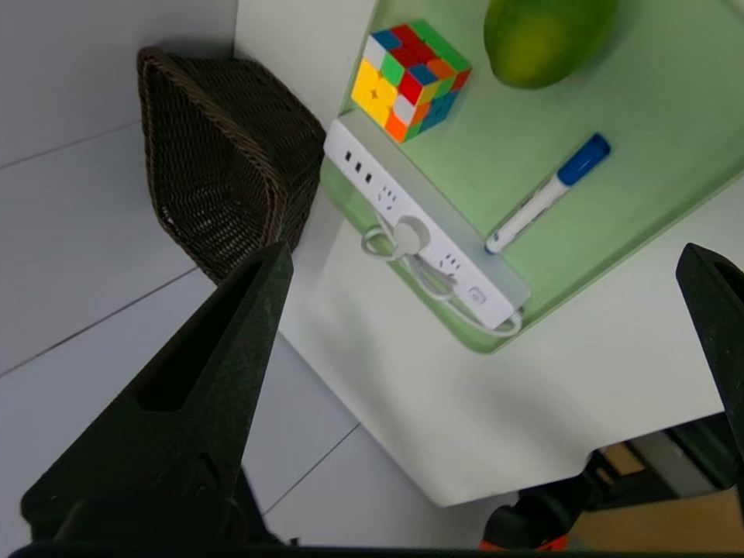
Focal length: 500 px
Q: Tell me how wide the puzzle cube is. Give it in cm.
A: 8.3 centimeters
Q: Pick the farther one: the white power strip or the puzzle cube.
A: the white power strip
